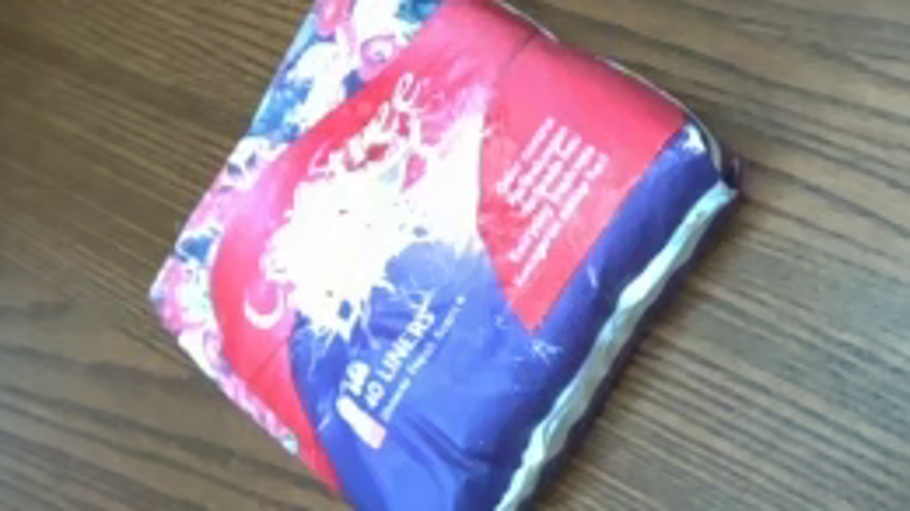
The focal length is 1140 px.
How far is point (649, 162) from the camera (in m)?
0.27
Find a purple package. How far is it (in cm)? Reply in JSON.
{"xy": [460, 211], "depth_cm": 28.4}
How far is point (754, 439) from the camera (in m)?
0.30
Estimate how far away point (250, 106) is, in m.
0.40
